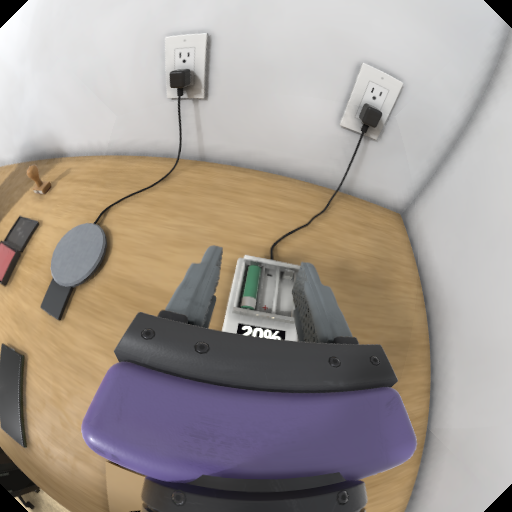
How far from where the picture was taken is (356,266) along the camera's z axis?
283mm

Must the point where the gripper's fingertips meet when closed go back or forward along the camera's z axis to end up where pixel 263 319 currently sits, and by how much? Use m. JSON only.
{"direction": "forward", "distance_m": 0.055}

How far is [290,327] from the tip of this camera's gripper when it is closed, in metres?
0.090

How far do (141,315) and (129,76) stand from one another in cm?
41.3

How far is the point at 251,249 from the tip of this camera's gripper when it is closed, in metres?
0.122

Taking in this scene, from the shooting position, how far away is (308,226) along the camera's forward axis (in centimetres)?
31.0

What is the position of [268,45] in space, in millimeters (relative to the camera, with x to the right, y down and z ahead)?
(17, -292, 179)

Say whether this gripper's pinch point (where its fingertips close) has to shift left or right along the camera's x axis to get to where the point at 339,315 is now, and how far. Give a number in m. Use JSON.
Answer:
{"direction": "right", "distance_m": 0.041}

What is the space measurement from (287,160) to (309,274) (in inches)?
11.22

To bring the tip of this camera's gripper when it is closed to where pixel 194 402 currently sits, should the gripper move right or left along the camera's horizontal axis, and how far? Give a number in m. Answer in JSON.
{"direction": "left", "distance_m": 0.017}

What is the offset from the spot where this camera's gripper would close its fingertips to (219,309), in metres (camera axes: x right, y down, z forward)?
(-0.044, 0.049, 0.072)

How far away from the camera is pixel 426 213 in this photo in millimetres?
300

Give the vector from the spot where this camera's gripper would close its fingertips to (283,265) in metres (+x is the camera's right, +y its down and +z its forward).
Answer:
(0.028, 0.000, 0.077)

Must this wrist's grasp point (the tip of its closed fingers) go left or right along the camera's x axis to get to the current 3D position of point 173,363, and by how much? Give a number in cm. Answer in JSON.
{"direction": "left", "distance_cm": 2.5}

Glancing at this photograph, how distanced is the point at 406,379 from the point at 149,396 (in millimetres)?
314

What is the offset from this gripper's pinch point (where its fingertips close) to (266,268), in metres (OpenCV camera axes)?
(0.010, 0.004, 0.087)

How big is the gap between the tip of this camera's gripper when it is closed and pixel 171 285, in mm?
132

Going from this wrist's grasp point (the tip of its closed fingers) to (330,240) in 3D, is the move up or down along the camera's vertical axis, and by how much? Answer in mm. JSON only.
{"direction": "up", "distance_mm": 35}

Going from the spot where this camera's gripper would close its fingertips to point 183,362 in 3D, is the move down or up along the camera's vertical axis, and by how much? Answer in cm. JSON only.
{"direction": "down", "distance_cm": 1.9}

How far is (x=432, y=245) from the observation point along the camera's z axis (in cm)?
27.7
